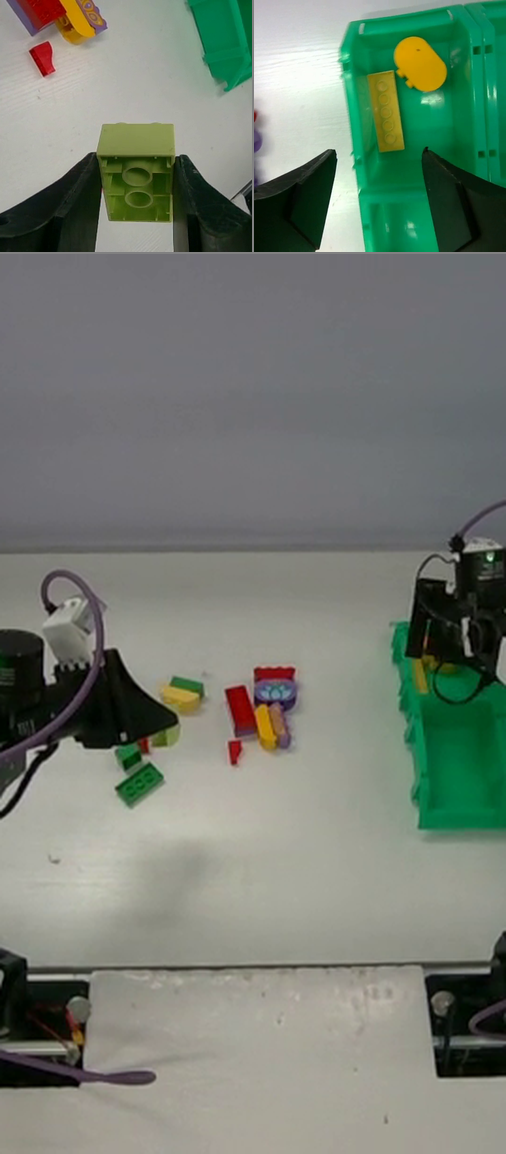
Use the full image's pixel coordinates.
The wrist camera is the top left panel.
Not the pixel distance, the real one: how far is the light green lego brick at (136, 182) from the point at (238, 46) (cm)? Roughly is fine. Reply in plain English.
The real-world distance between the light green lego brick at (136, 182) and the point at (238, 46) is approximately 36 cm.
Please report the distance between the lens and the light green lego brick at (136, 182). [cm] Roughly is fine. Reply in plain English.
By my estimate, the light green lego brick at (136, 182) is 14 cm from the camera.
Would you say the point at (181, 132) sits under 100 cm away from the camera? Return a boolean.
True
how far apart the point at (184, 194) and the point at (136, 115)
[cm] Roughly is fine. Reply in plain English.
A straight line from the point at (184, 194) to the point at (136, 115) would be 33 cm long.
